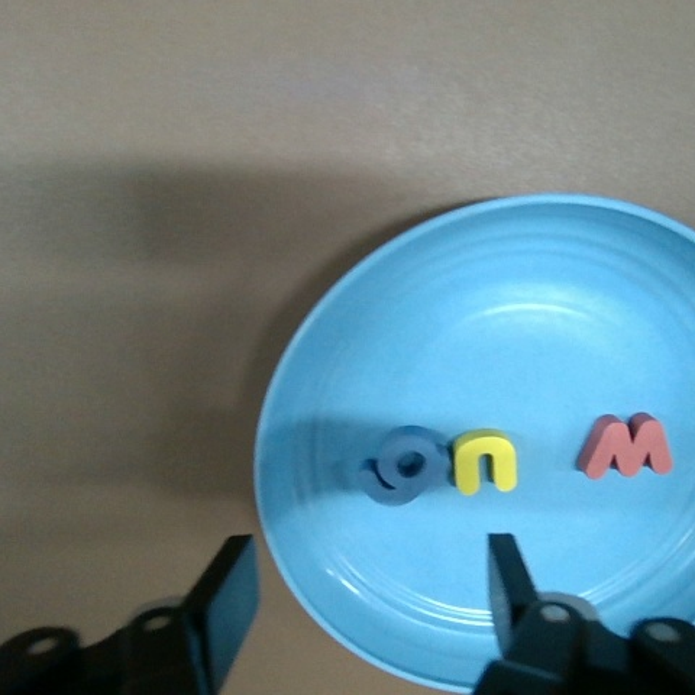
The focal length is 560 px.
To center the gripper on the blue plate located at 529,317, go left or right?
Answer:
right
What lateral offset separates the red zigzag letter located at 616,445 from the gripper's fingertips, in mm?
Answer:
91 mm to the right
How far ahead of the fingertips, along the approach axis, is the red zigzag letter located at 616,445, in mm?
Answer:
52 mm
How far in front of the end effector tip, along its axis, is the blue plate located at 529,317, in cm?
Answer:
4.8 cm
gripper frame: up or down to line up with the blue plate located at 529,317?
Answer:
up
